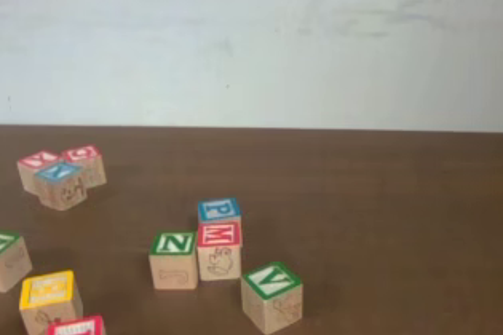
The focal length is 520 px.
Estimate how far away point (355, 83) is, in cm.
59.7
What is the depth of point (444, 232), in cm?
44.1
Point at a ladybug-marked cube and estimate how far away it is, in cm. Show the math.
Pixel: (270, 286)
Edge pixels: (259, 269), (287, 325)
Apparent size = √((287 − 259)² + (325 − 269)²) = 63 px
True size ≈ 4.0 cm
Distance from the camera = focal length × true size / apparent size = 520 × 4.0 / 63 = 33.0 cm
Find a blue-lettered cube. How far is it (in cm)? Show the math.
Pixel: (61, 177)
Edge pixels: (37, 193), (81, 180)
Apparent size = √((81 − 37)² + (193 − 180)²) = 46 px
True size ≈ 4.0 cm
Distance from the camera = focal length × true size / apparent size = 520 × 4.0 / 46 = 45.2 cm
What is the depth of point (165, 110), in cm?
62.1
